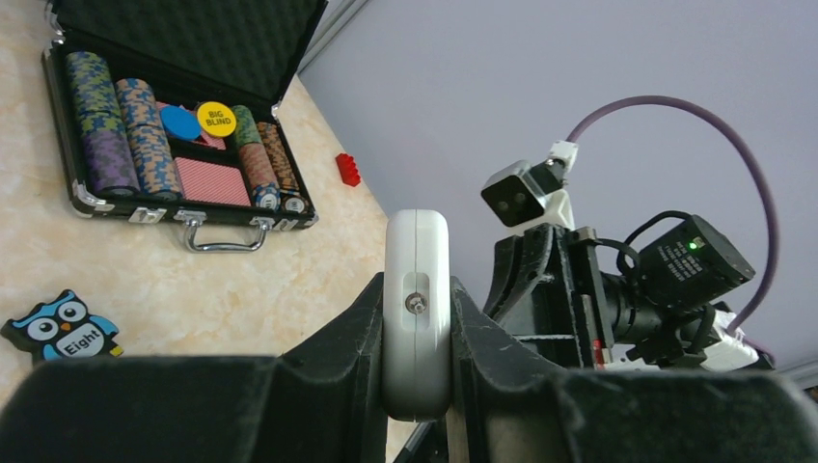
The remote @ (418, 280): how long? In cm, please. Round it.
5cm.

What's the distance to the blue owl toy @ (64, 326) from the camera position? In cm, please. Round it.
33cm.

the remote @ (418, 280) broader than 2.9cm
Nope.

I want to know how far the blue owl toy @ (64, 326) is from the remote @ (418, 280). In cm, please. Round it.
36cm.

